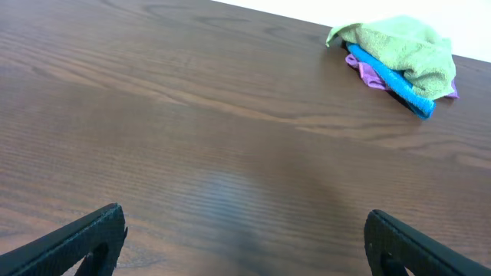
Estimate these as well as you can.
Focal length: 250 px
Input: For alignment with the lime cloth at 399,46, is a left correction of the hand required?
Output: no
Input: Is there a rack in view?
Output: no
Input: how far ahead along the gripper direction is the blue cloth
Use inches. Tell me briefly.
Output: The blue cloth: 12.8 inches.
